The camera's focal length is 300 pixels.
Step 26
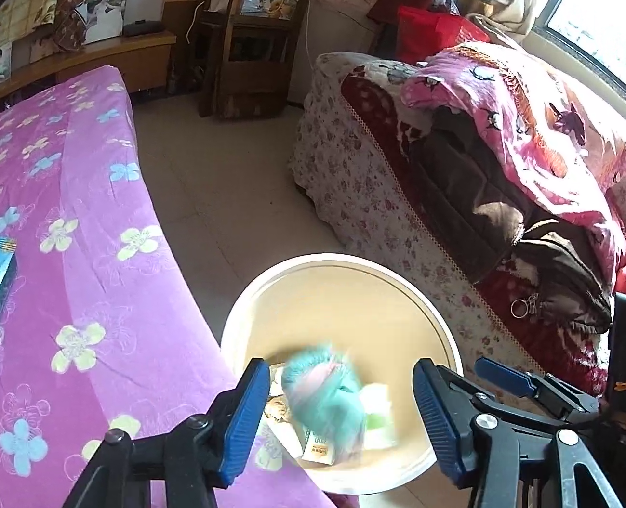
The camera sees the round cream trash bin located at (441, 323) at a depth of 329mm.
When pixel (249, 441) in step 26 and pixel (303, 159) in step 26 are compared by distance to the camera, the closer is pixel (249, 441) in step 26.
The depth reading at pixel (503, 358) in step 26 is 478mm.
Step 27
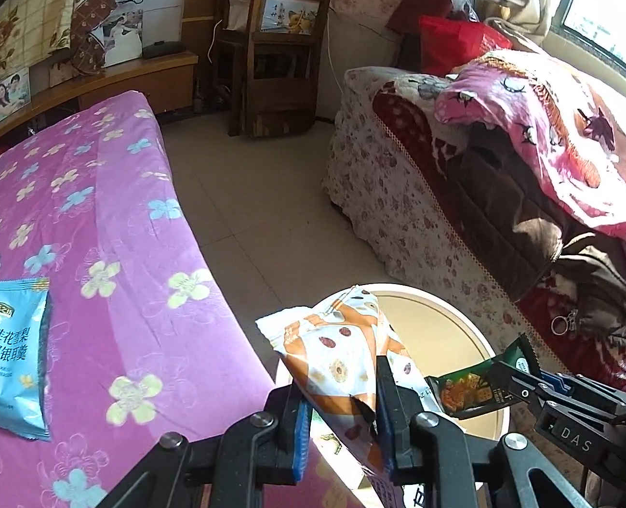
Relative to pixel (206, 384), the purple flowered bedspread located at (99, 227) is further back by 73mm.
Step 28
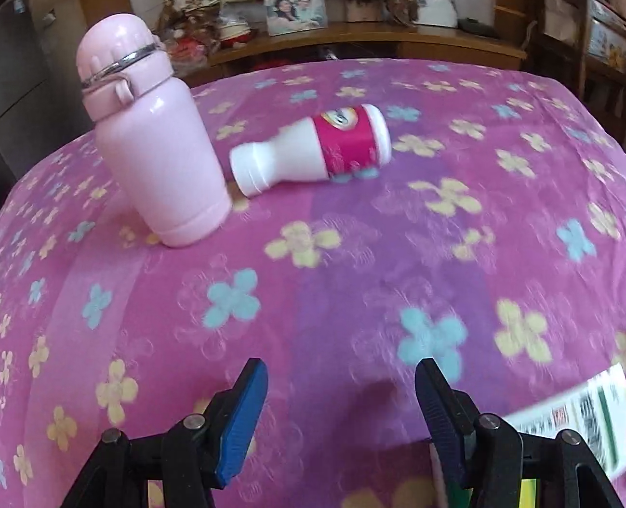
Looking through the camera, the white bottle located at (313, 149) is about 189mm away.
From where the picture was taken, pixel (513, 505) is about 33mm away.
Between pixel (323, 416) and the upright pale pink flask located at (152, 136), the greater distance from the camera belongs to the upright pale pink flask located at (152, 136).
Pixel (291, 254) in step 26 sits 827mm from the camera.
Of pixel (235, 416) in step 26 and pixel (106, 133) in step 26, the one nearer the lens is pixel (235, 416) in step 26.
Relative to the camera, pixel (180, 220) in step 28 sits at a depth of 186mm.
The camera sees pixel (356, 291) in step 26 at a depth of 381mm.
